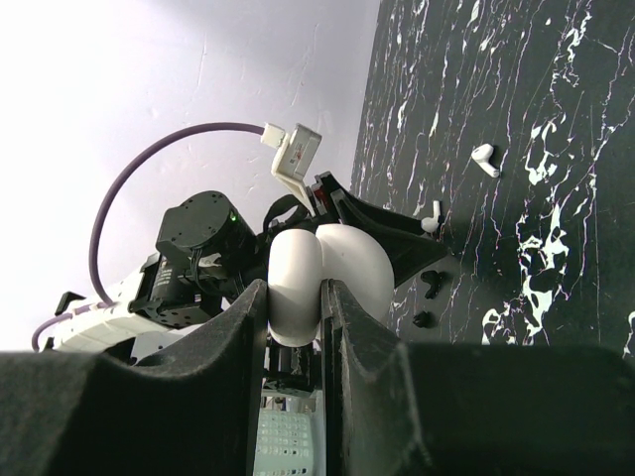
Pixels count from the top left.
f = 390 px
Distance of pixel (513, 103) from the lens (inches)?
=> Approximately 11.3 in.
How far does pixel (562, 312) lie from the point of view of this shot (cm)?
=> 22.0 cm, roughly.
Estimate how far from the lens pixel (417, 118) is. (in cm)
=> It's roughly 47.8 cm from the lens.
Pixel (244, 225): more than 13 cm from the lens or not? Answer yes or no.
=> Yes
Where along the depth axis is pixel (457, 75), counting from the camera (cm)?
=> It's 38.1 cm away.
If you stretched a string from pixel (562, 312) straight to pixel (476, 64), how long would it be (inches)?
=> About 9.3 in, straight-line.
